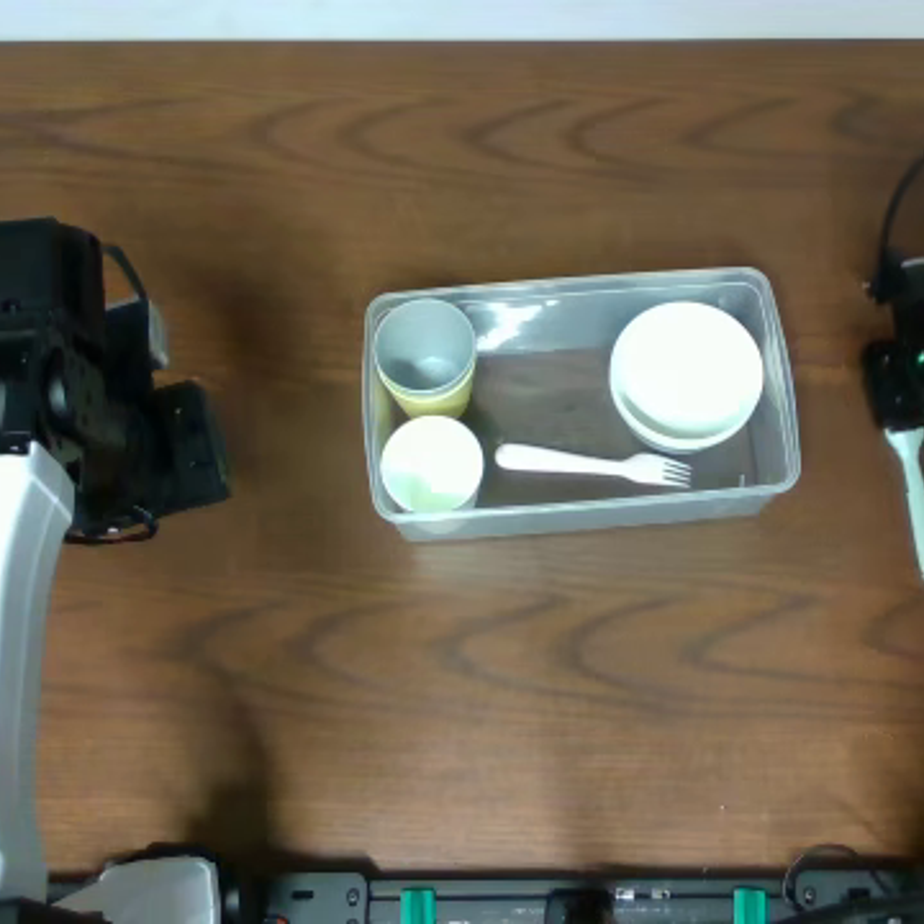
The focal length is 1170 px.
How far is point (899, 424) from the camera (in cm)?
85.0
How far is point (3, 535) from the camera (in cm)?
44.9
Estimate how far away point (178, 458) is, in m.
0.655
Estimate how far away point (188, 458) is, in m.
0.654
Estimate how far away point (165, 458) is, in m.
0.648
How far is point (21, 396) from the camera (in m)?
0.473
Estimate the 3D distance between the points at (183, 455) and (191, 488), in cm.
2.0
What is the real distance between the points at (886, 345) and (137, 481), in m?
0.533
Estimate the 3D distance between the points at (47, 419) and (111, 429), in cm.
10.0
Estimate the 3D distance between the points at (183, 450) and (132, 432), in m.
0.050
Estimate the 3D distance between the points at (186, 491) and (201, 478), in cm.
1.1
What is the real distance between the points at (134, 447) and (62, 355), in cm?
11.7
